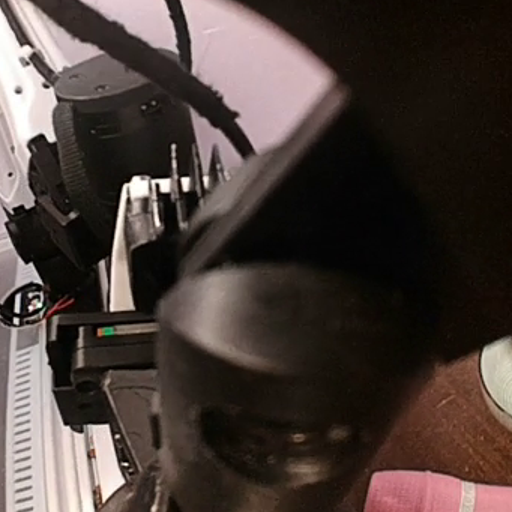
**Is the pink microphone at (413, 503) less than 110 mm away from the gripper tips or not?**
No.

